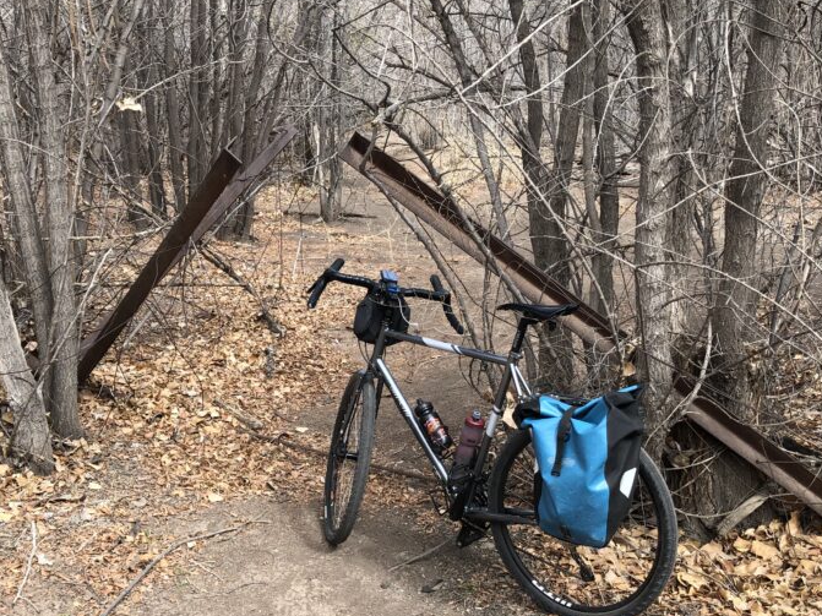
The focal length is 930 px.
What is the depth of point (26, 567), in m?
4.273
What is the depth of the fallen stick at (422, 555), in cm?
459.8
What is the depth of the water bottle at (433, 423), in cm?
448.4
